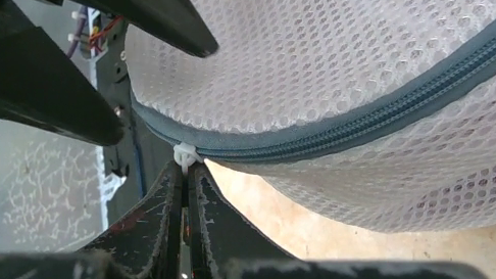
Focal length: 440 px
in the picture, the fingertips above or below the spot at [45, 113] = below
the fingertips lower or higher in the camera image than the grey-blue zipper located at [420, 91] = lower
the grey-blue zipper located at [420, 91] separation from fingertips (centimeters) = 7.7
